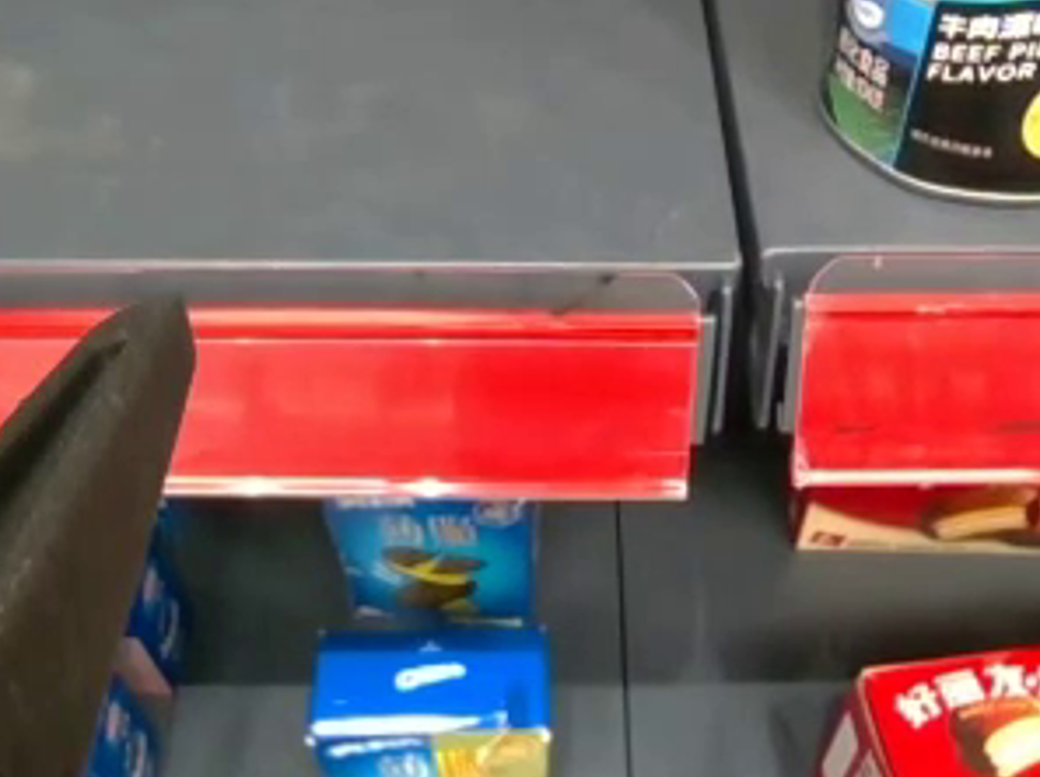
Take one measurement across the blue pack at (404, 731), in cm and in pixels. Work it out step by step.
Real size ≈ 9.6 cm
Opposite edges: (309, 731), (548, 731)
Apparent size = 548 − 309 = 239 px
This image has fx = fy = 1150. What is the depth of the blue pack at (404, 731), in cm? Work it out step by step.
Depth = focal length × real size ÷ apparent size = 1150 × 9.6 ÷ 239 = 46.2 cm
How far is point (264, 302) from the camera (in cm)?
23.0
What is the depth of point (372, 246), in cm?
23.2
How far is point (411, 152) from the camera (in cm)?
24.8
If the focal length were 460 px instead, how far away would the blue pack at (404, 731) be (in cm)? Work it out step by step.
Depth = focal length × real size ÷ apparent size = 460 × 9.6 ÷ 239 = 18.5 cm
